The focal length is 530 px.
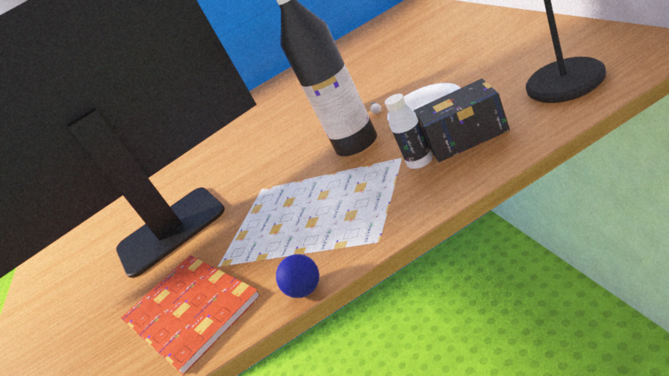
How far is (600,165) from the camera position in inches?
50.25

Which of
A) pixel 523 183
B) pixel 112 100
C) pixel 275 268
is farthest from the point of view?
pixel 112 100

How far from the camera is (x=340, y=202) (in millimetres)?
893

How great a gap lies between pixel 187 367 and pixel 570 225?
1.251 m

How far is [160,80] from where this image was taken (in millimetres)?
990

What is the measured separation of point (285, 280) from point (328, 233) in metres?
0.150

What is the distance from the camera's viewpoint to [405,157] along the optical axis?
87.3 cm

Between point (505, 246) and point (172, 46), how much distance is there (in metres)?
1.393

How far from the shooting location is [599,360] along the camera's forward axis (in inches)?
56.84

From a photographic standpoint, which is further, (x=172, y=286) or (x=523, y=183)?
(x=172, y=286)

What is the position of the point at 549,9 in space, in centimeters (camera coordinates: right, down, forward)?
(32.6, -27.2, 81.2)

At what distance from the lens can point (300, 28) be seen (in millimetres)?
886

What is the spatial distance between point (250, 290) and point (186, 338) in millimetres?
111

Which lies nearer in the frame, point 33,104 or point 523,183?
point 523,183

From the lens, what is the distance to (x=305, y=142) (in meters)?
1.143

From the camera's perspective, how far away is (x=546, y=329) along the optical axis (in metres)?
1.588

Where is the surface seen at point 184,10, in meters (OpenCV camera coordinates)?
(-0.274, -0.324, 0.978)

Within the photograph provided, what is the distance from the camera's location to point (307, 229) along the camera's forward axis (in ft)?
2.857

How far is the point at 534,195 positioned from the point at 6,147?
4.683ft

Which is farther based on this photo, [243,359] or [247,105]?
[247,105]

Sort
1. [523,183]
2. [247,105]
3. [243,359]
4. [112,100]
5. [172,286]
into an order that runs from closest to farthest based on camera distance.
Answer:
1. [243,359]
2. [523,183]
3. [172,286]
4. [112,100]
5. [247,105]

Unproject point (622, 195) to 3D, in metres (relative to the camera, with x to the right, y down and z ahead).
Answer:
(0.682, 0.019, 1.267)

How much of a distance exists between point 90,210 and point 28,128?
0.178 m
